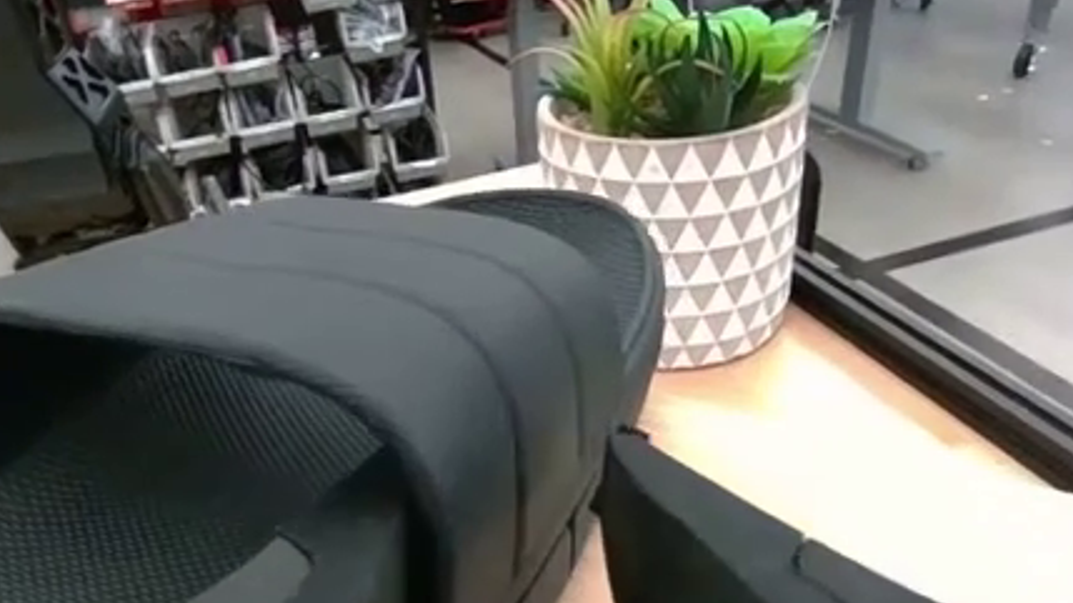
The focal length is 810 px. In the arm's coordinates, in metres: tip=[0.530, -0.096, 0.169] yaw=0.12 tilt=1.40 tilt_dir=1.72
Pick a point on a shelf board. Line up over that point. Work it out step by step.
Shelf board: at (804, 416)
Spot straight below the gripper: (510, 467)
Error right in the picture ≈ 0.138 m
Error up in the picture ≈ 0.216 m
Picture right, in the arm's axes = (cos(yaw), sin(yaw)) = (cos(0.12), sin(0.12)) = (0.993, 0.120)
Picture up, in the arm's axes = (-sin(yaw), cos(yaw)) = (-0.120, 0.993)
Move = error right × picture right + error up × picture up = 0.138 × (0.993, 0.120) + 0.216 × (-0.120, 0.993) = (0.111, 0.231) m
New position = tip + move = (0.530, -0.096) + (0.111, 0.231) = (0.641, 0.135) m
Length of the move = √(0.111² + 0.231²) = 0.256 m
Already lined up (within 0.02 m)? 0.256 ≥ 0.02, so no
